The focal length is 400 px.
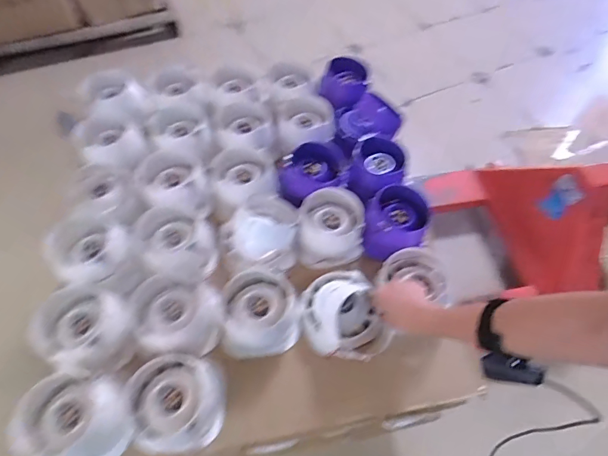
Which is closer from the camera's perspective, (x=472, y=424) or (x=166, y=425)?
(x=166, y=425)

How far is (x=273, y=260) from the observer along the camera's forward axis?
75.9cm

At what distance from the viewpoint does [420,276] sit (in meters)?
0.733

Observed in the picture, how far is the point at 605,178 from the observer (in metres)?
1.078

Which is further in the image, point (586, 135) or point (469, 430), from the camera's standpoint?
point (586, 135)

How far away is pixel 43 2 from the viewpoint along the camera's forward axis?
1774 millimetres

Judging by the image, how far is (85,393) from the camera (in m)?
0.610

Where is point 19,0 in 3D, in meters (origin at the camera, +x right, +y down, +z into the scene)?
(-1.198, -0.960, 1.757)

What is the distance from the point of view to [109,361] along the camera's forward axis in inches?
26.93

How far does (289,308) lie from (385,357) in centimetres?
19.9

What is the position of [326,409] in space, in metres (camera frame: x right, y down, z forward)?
(0.044, 0.346, 0.754)

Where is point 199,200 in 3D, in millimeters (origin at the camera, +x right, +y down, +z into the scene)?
(-208, -55, 814)

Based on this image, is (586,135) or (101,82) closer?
(101,82)

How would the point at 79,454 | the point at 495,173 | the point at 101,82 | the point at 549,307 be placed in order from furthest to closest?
the point at 495,173 → the point at 101,82 → the point at 79,454 → the point at 549,307

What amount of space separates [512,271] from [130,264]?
54.25 inches

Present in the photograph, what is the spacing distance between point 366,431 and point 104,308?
533 millimetres

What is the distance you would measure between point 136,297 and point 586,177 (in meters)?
1.199

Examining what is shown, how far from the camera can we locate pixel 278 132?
90.4cm

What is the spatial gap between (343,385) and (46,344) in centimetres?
50.5

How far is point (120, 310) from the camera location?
694 millimetres

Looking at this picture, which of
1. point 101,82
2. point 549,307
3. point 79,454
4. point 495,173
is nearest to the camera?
point 549,307

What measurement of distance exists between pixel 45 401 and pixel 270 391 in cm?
34.6

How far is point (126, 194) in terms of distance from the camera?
830 millimetres
